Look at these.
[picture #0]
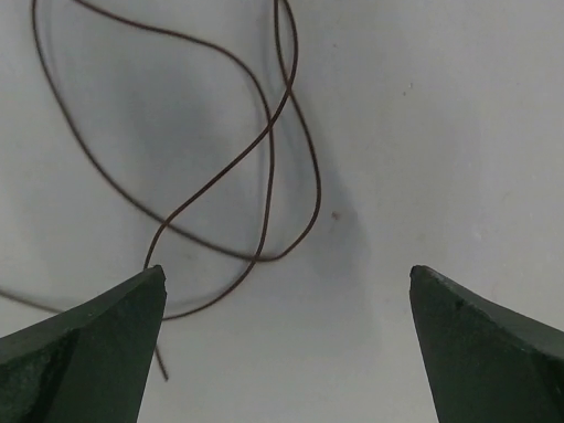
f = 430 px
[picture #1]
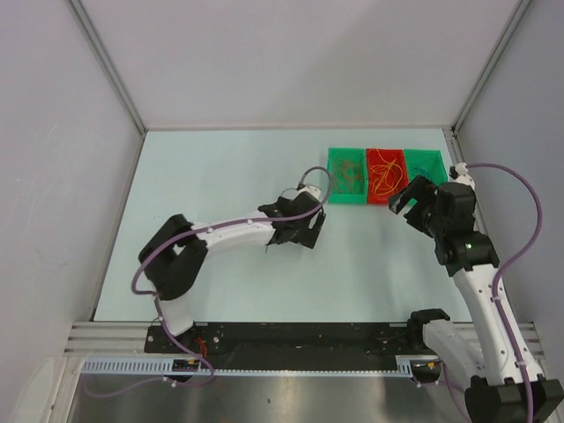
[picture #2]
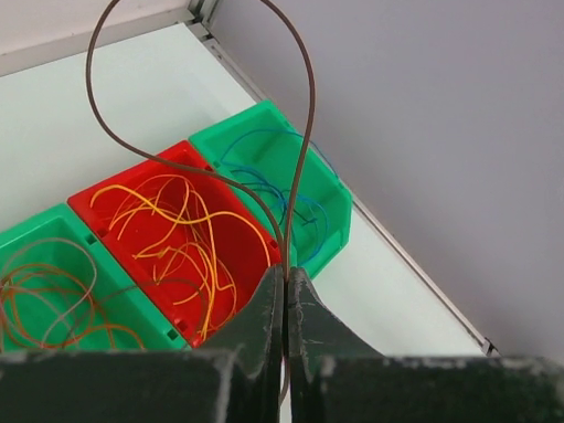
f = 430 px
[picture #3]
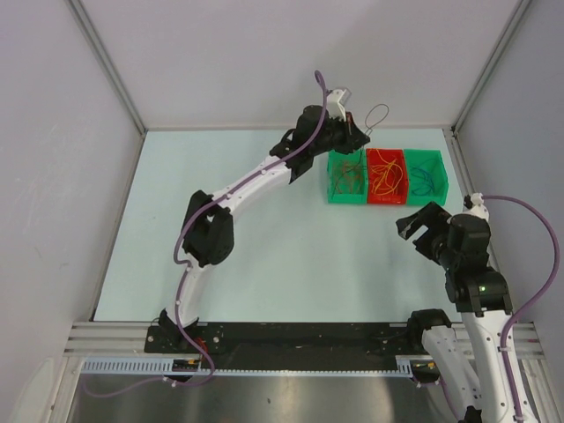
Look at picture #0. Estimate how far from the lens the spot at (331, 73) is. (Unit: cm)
18.1cm
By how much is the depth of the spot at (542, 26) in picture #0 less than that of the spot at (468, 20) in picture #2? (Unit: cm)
30.4cm
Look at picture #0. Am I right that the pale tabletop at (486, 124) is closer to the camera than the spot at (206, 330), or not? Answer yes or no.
yes
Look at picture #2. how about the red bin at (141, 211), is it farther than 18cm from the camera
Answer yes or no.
yes
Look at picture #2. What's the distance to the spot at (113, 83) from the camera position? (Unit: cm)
48.3cm
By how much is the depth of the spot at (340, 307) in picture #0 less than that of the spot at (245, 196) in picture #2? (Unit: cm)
19.8cm
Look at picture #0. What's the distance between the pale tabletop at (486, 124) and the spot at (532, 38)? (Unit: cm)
3.7cm
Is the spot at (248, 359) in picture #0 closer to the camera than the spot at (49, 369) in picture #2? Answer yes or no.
no
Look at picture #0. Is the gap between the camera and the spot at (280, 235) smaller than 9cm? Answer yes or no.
no
